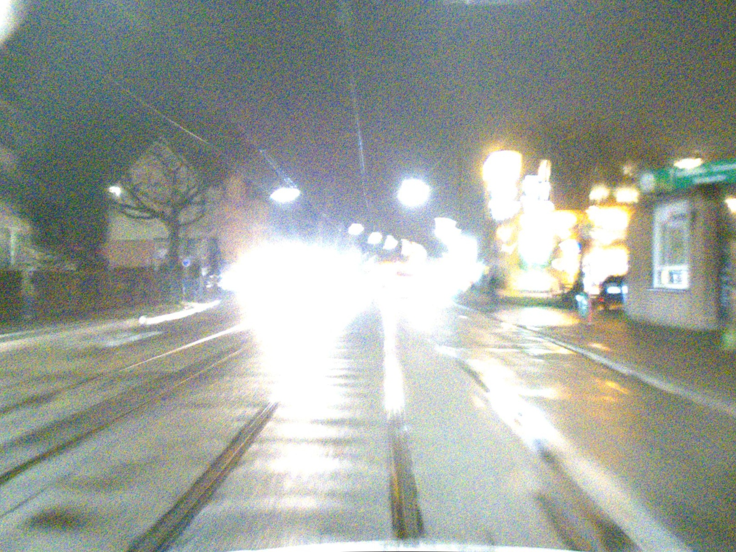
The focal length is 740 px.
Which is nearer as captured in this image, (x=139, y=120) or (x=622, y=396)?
(x=622, y=396)

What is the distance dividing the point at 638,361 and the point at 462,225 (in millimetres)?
48550

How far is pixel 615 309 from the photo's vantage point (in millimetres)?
30930

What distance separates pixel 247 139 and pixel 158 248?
36.2 meters

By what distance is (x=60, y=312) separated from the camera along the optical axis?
31396 mm

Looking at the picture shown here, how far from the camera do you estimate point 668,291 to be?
2024 centimetres

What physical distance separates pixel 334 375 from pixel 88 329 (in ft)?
41.6

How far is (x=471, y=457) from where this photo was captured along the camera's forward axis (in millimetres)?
6439

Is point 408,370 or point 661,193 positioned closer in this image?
point 408,370

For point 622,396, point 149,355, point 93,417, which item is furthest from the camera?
point 149,355

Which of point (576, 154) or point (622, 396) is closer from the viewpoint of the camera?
point (622, 396)

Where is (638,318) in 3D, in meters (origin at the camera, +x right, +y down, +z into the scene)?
(8.30, 1.25, 22.48)

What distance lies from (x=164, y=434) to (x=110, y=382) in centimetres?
433

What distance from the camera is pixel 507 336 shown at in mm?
19344

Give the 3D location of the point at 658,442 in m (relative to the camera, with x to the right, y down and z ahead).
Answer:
(2.75, 1.51, 6.95)

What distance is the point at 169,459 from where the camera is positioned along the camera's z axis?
6.60m

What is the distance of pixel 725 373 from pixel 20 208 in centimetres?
4251

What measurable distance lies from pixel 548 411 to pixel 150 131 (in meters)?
26.3

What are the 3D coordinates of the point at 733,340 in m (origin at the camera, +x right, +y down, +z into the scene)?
(6.86, 1.16, 13.68)

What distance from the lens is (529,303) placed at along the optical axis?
3654cm

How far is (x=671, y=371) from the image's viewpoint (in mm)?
11557

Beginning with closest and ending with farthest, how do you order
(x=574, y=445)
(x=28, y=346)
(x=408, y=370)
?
(x=574, y=445), (x=408, y=370), (x=28, y=346)

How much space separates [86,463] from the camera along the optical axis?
6.38 m
